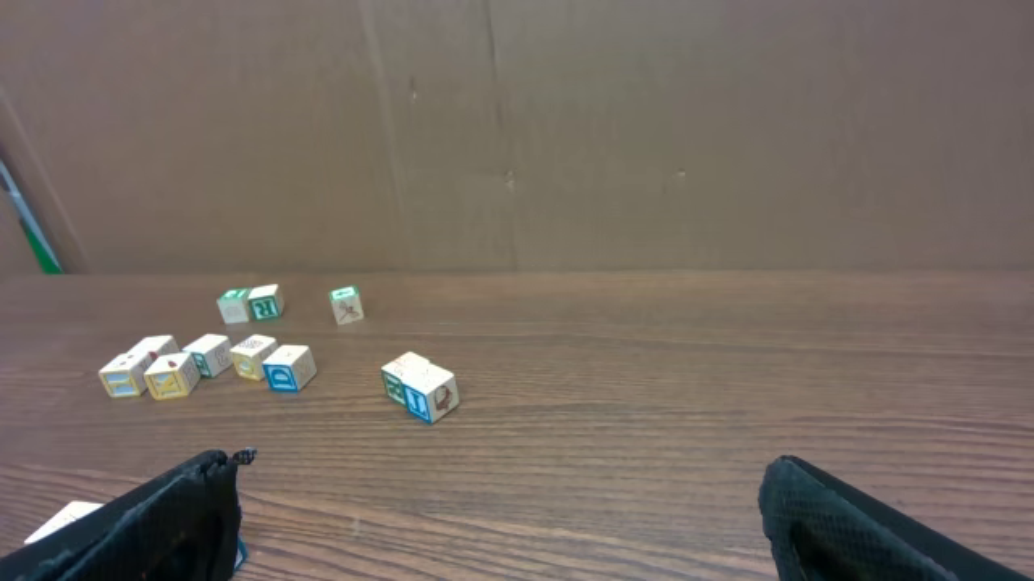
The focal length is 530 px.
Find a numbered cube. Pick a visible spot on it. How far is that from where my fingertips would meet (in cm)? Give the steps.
Where the fingertips would meet: pixel (511, 480), depth ≈ 9.5 cm
Numbered cube: pixel (173, 373), depth ≈ 47.0 cm
Ahead = object depth − fingertip depth = 47.0 − 9.5 = 37.5 cm
Right of the fingertips ≈ -30.6 cm
Down from the fingertips ≈ 4.2 cm
Total distance = √(ahead² + right² + down²) = √(37.5² + (-30.6)² + 4.2²) = 48.6 cm
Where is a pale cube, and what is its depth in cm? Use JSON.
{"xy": [210, 349], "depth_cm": 50.0}
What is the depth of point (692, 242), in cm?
59.8
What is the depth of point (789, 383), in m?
0.400
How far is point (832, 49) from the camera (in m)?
0.485
